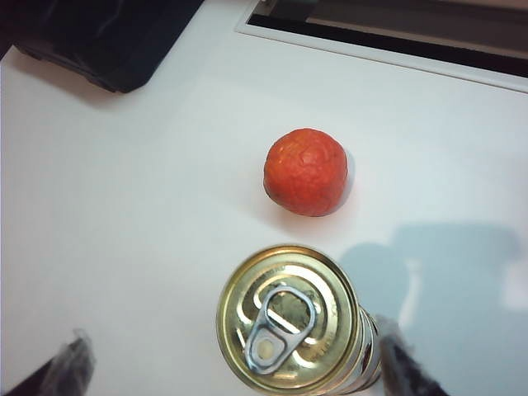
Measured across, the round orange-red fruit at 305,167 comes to 2.7 in.
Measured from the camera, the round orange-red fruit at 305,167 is 11.5 in away.
